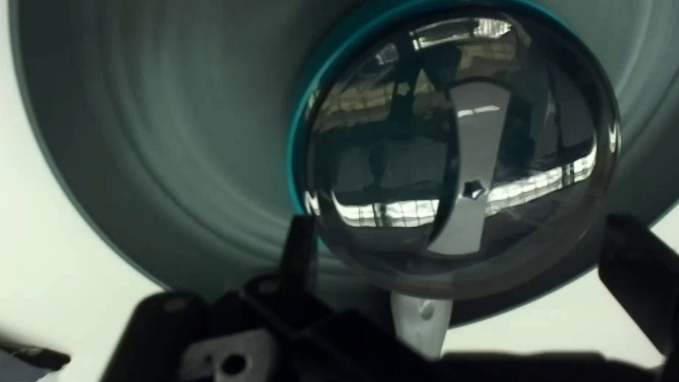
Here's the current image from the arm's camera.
<question>Is the lid located at (388, 166) or the surface at (625, 82) the nearer one?
(a) the lid located at (388, 166) (b) the surface at (625, 82)</question>
<answer>a</answer>
<question>Of the two, the surface at (568, 25) and the surface at (664, 297), which is closest to the camera?
(a) the surface at (664, 297) (b) the surface at (568, 25)</question>
<answer>a</answer>
<question>please estimate depth for the surface at (66, 214)
(a) 0.105 m (b) 0.227 m</question>
<answer>b</answer>
<question>From this vantage point, how far off is the surface at (472, 168)?
(a) 0.255 m (b) 0.169 m</question>
<answer>b</answer>
<question>Depth reading at the surface at (197, 84)?
(a) 0.187 m (b) 0.262 m</question>
<answer>a</answer>
